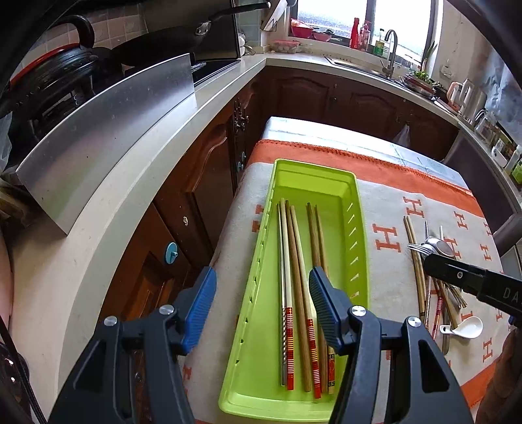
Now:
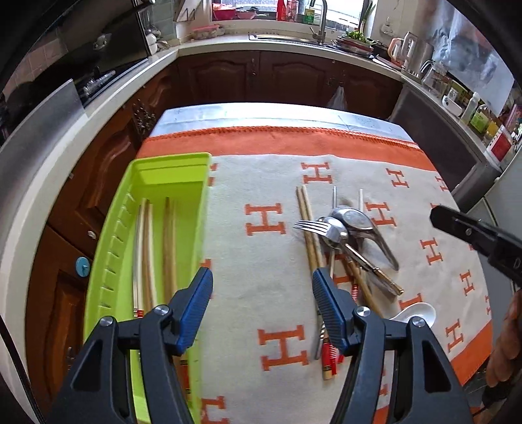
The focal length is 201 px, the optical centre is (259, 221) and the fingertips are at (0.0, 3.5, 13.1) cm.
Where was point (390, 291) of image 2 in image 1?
[458, 305]
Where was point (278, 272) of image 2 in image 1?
[398, 281]
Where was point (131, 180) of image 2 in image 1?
[274, 177]
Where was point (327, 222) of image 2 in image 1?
[428, 247]
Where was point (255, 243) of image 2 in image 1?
[382, 257]
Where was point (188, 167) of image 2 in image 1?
[331, 180]
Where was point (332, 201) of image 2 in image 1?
[425, 232]
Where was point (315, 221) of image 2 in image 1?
[420, 245]
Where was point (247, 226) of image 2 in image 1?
[376, 242]
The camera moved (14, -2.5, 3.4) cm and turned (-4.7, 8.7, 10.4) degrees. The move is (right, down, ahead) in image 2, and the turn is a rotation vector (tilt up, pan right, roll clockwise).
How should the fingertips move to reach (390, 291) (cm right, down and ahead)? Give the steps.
Match in image 1: (458, 305)
Lens distortion: too large to triangulate
Depth by eye: about 19.1 cm
Right of the camera: about 15.5 cm
Down from the camera: about 8.3 cm
Offset = (right, down, depth) - fingertips = (15.5, 8.3, 19.1) - (0.0, 3.5, 13.1) = (15.5, 4.8, 6.0) cm
Would closing now pinch that exact spot? no
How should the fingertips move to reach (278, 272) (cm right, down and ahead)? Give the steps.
Match in image 1: (398, 281)
Lens distortion: too large to triangulate
Depth by eye: about 20.9 cm
Right of the camera = (x - centre x) * depth / focal length = (278 - 259) * 20.9 / 201 = 2.0 cm
Down from the camera = (y - centre y) * depth / focal length = (272 - 221) * 20.9 / 201 = 5.3 cm
Offset = (right, down, depth) - fingertips = (2.0, 5.3, 20.9) - (0.0, 3.5, 13.1) = (2.0, 1.8, 7.8) cm
Would closing now pinch that exact spot? no
